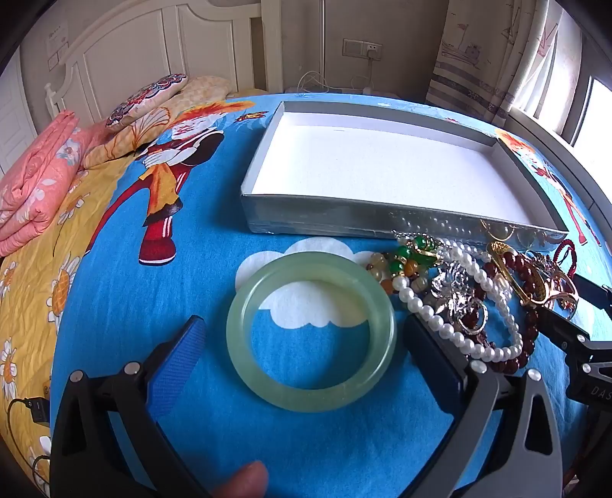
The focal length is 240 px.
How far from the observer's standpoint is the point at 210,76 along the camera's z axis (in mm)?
747

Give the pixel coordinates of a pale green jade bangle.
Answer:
[310,331]

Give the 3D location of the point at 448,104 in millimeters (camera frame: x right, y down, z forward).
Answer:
(514, -528, 606)

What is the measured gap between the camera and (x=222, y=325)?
114 mm

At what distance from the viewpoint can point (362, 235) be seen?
143mm

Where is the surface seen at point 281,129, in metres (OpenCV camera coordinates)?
(-0.025, -0.129, 0.224)

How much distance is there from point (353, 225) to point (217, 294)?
87 mm

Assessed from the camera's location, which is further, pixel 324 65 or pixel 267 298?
pixel 324 65

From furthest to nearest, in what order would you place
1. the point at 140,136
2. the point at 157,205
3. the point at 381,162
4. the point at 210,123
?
1. the point at 140,136
2. the point at 210,123
3. the point at 381,162
4. the point at 157,205

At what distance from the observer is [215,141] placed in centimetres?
23.3

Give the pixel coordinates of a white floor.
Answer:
[386,168]

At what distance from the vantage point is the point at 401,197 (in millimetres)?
168

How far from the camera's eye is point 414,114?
0.219m

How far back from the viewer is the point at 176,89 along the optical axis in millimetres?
621

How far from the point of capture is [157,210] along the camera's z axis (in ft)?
0.551

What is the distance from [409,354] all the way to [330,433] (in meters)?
0.055

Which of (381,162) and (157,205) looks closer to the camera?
(157,205)

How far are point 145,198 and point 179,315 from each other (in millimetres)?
131

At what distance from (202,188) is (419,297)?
0.590ft
